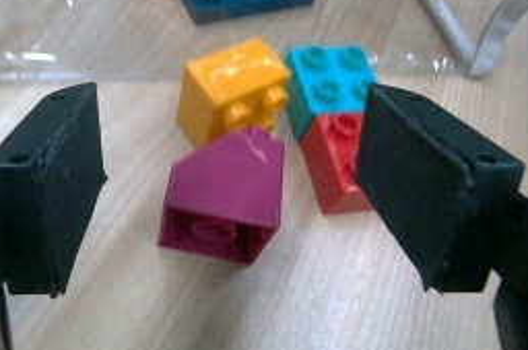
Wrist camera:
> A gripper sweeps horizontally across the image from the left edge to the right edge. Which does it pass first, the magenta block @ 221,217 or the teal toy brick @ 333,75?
the magenta block
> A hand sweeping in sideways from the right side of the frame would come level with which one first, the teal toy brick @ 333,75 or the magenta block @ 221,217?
the teal toy brick
